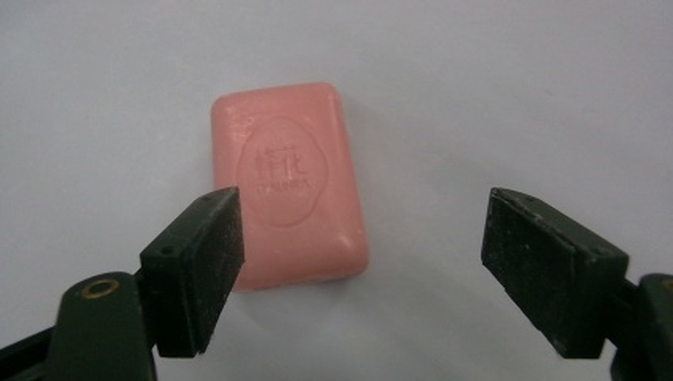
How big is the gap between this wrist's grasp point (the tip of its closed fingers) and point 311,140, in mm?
33

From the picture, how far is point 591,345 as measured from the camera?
6.8 cm

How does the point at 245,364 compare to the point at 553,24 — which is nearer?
the point at 245,364

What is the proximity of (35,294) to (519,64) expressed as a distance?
0.235 meters

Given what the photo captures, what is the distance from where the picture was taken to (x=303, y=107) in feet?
0.427

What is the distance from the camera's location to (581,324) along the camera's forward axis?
0.220 feet

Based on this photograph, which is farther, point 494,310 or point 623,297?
point 494,310

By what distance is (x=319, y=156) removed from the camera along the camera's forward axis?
0.124 m

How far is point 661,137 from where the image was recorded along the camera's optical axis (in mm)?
156

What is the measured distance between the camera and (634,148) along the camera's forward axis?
0.506ft

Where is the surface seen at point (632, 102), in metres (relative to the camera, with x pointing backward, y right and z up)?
(-0.162, 0.140, 0.041)

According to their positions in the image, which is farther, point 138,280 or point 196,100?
point 196,100

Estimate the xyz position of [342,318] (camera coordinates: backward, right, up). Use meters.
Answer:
(-0.131, 0.002, -0.049)

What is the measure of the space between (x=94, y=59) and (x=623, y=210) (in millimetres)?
255

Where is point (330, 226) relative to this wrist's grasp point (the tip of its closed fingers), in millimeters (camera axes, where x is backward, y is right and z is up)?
(-4, -11, -6)

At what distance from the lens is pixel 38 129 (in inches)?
6.25

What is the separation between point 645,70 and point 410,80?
0.115 meters

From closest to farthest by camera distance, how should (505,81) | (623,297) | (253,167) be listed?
(623,297) → (253,167) → (505,81)

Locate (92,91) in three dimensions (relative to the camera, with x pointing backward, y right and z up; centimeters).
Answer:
(-16.5, -11.7, 4.8)

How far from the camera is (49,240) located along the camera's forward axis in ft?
0.466

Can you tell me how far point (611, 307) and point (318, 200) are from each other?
0.268 ft

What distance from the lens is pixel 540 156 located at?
153 mm

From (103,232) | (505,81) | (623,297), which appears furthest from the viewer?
(505,81)

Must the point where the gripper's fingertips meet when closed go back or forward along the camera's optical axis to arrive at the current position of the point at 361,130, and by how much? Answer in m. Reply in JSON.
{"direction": "forward", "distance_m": 0.045}

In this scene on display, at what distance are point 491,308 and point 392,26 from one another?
0.140 metres

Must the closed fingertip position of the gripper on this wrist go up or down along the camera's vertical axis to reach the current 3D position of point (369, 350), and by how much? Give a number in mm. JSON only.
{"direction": "down", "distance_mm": 53}

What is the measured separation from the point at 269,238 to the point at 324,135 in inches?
1.65
